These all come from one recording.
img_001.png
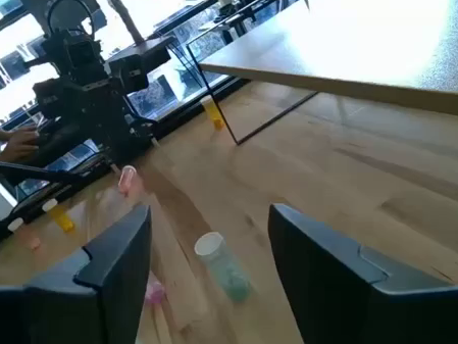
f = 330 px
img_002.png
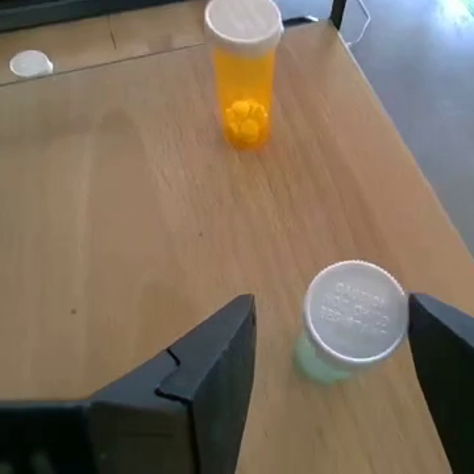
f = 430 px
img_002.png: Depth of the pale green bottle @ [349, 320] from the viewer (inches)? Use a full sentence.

Relative to the camera, the pale green bottle @ [349, 320] sits at a depth of 4 inches.

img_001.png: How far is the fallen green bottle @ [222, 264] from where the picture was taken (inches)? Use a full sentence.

The distance from the camera to the fallen green bottle @ [222, 264] is 11 inches.

